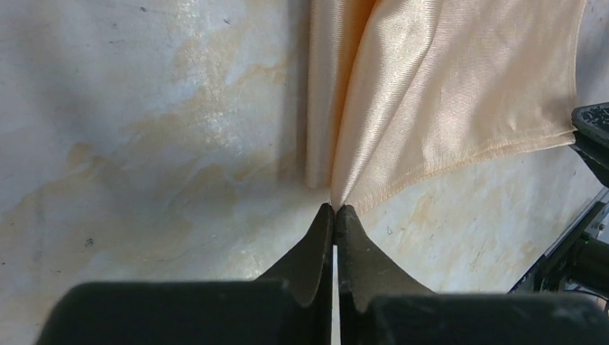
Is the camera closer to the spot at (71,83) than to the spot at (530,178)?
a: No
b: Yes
b: Yes
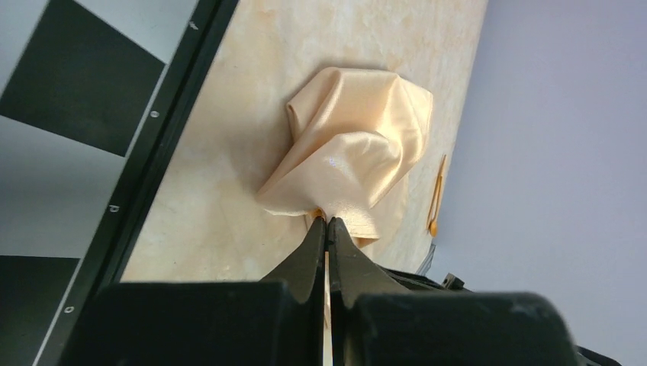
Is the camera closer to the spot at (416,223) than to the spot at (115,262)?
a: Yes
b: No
b: No
